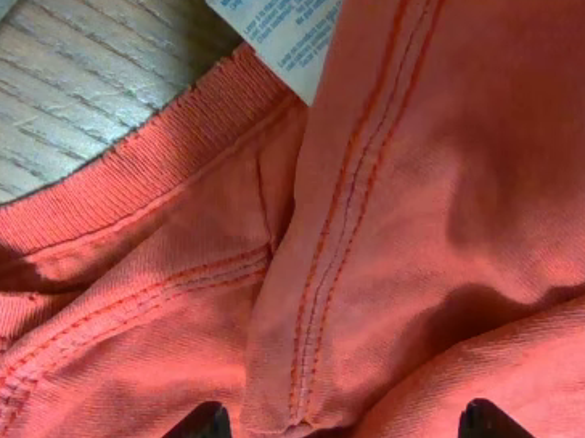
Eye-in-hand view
Sideways direction for the ribbed collar at x=71, y=212 to reach alignment with the gripper, in image terms: right.
Left/right direction to push the ribbed collar at x=71, y=212 to the white printed label at x=280, y=10: right.
Toward the white printed label at x=280, y=10, the ribbed collar at x=71, y=212 must move in the image in this vertical direction: up.
